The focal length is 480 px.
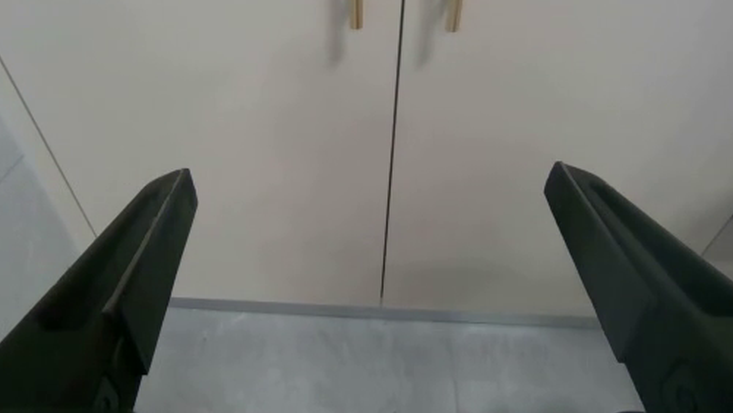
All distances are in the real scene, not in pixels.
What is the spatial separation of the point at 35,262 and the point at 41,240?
27 mm

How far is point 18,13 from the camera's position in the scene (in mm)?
409

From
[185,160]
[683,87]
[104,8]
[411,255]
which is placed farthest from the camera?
[411,255]

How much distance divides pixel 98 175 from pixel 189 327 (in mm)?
342

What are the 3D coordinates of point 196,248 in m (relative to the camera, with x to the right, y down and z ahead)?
(-0.229, 0.055, 0.626)

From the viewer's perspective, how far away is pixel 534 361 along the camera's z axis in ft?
2.51

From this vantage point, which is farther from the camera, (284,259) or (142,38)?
(284,259)

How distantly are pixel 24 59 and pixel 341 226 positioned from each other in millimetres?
381

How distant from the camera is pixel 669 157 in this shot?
51.7 cm

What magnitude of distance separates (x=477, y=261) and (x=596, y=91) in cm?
26.2

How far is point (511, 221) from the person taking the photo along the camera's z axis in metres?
0.59

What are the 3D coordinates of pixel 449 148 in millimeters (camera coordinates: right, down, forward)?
(88, -62, 510)

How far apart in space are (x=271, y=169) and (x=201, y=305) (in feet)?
1.26

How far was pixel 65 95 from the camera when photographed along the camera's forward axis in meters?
0.47

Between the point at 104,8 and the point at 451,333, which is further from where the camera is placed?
the point at 451,333

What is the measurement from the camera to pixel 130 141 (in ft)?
1.66

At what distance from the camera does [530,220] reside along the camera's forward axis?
23.01 inches

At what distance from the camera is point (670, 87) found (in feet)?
1.51

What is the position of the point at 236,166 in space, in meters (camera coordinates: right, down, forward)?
(-0.147, -0.046, 0.528)

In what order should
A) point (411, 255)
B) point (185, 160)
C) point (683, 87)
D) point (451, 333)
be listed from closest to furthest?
point (683, 87)
point (185, 160)
point (411, 255)
point (451, 333)

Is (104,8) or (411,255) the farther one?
(411,255)

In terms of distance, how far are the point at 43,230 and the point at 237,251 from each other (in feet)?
0.78

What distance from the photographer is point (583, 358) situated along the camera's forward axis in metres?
0.77
